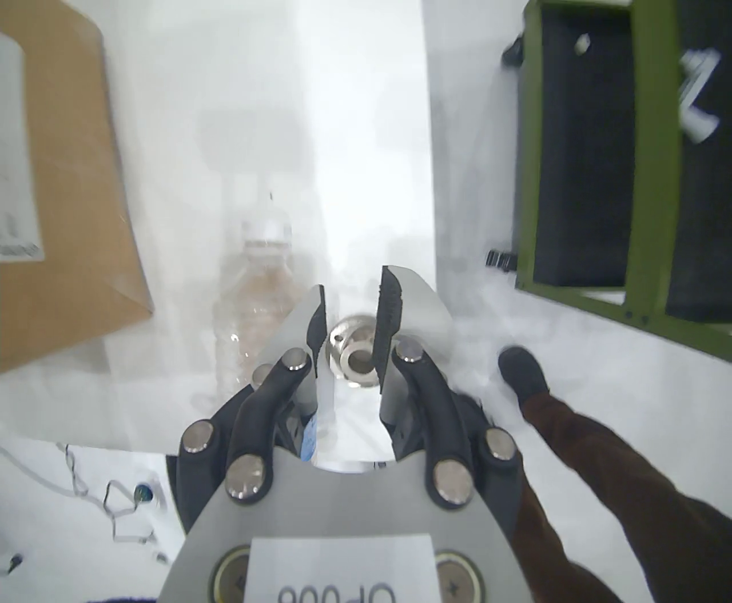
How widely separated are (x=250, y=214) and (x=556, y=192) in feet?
2.285

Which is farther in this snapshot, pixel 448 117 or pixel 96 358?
pixel 448 117

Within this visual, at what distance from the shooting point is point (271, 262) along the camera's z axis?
205 millimetres

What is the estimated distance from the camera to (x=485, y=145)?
72.5 centimetres

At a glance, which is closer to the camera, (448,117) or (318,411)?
(318,411)

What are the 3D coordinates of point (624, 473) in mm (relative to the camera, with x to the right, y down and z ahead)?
(469, 321, 420)

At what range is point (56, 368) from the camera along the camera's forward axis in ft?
0.814

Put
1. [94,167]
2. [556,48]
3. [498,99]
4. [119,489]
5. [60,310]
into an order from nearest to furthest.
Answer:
[60,310] < [94,167] < [556,48] < [498,99] < [119,489]

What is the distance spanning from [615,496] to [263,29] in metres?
0.778

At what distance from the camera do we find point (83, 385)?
0.247 meters

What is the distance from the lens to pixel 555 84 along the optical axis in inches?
22.65

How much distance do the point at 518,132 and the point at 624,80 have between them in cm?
24.9

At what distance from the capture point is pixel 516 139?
71.5 centimetres

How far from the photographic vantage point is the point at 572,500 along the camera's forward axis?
2.870ft

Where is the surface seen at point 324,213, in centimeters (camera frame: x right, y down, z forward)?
(-2.2, -5.3, 19.6)

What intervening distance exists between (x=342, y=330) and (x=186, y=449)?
0.459 ft

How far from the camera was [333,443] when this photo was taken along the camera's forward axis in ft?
0.740

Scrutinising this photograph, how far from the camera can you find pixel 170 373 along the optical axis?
0.765ft

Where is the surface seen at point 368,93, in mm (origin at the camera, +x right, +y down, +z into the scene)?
(9, -130, 179)

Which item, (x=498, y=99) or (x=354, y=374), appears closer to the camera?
(x=354, y=374)

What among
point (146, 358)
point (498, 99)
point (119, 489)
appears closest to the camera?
point (146, 358)

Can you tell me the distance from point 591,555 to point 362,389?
1466mm

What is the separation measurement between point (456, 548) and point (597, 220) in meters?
0.808
